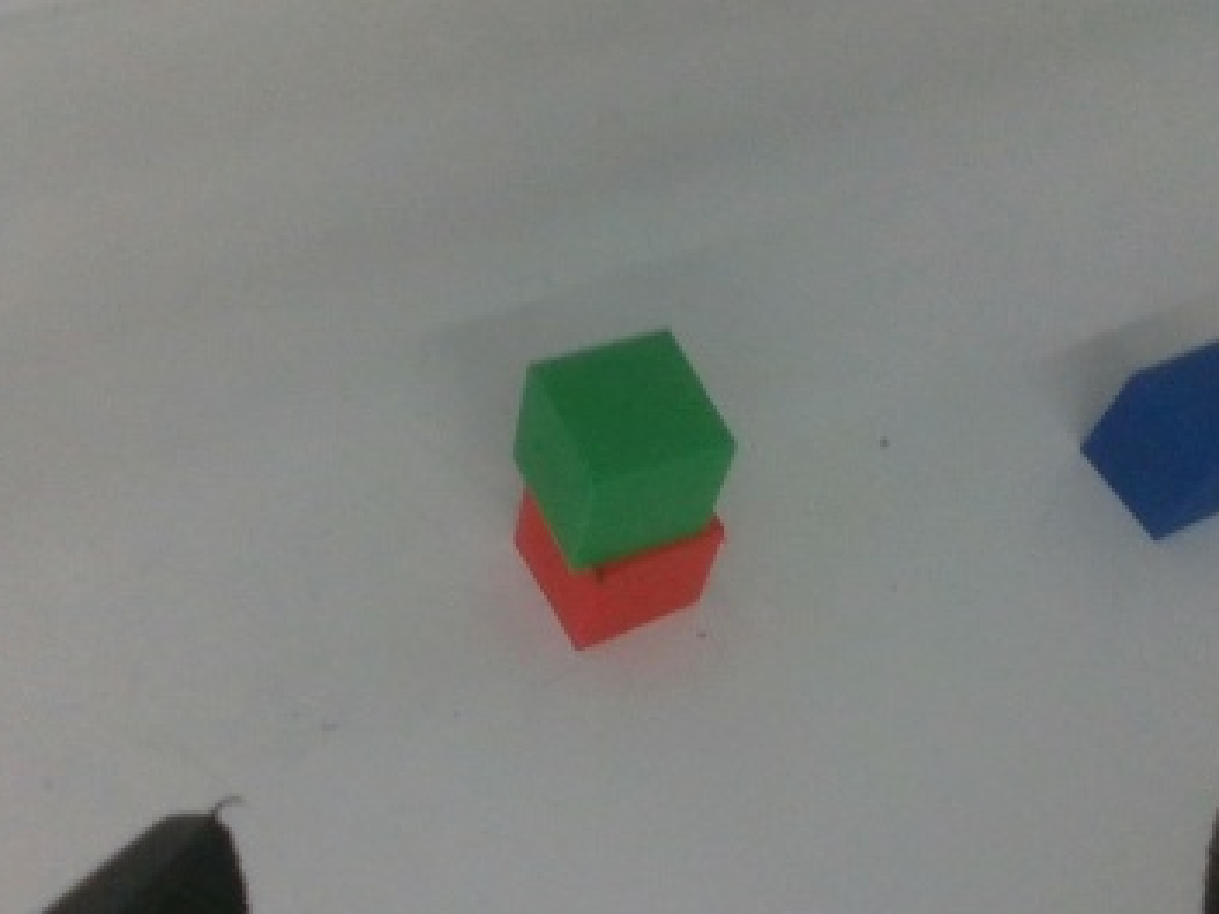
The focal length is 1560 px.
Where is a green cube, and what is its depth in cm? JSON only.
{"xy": [625, 444], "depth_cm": 46.9}
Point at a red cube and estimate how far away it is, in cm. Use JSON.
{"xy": [611, 597], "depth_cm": 51.4}
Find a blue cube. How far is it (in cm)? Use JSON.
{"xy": [1196, 431], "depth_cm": 57.1}
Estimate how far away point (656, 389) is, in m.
0.482
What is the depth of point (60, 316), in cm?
58.1
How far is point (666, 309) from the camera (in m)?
0.626
